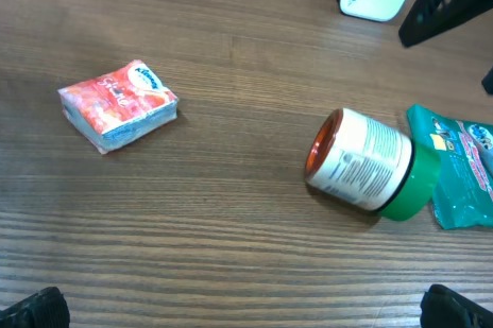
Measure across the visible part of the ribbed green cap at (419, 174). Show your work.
Physical span ≈ 6.1 cm
Edges: (398, 220), (432, 148)
Apparent span = √((432 - 398)² + (220 - 148)²) = 80 px
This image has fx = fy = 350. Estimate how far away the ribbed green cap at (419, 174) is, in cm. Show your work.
Depth = focal length · physical span / apparent span = 350 · 6.1 / 80 = 26.7 cm
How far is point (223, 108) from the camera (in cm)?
31.5
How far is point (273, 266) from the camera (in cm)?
24.9
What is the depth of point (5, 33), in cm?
29.6
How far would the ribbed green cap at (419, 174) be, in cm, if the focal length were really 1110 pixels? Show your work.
Depth = focal length · physical span / apparent span = 1110 · 6.1 / 80 = 84.6 cm
